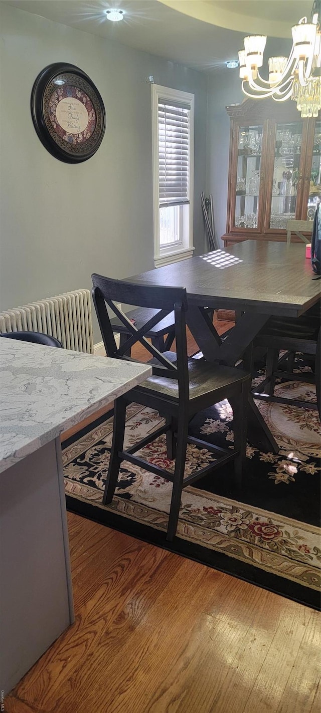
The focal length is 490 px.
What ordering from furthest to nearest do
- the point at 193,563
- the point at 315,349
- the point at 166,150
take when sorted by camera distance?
the point at 166,150
the point at 315,349
the point at 193,563

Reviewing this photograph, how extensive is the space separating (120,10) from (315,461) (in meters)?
2.72

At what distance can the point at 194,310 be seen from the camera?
2.30 meters

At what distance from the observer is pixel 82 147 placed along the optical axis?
3201 millimetres

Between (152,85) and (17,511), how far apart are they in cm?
373

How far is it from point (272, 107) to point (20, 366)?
3955 mm

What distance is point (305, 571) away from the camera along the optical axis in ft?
5.51

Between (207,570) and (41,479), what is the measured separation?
0.79m

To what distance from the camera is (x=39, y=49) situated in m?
2.81

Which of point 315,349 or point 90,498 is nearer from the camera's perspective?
point 90,498

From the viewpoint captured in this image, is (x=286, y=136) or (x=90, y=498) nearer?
(x=90, y=498)

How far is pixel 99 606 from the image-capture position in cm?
156

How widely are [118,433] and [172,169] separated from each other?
3148 mm

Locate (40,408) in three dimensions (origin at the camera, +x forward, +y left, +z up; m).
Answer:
(1.07, 0.26, -0.11)

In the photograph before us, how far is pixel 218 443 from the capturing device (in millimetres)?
2531

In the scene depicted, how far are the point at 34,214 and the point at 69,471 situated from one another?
1.60 metres

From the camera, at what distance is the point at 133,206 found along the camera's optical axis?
12.9 feet

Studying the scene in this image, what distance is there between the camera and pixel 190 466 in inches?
91.3

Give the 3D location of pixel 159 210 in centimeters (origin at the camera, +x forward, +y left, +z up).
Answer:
(430, 1, 129)

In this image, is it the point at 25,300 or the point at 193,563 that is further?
the point at 25,300

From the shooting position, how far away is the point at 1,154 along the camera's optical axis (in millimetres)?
2678

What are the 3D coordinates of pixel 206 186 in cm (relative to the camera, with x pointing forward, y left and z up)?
(511, -49, 179)

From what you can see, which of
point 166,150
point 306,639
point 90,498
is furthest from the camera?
point 166,150
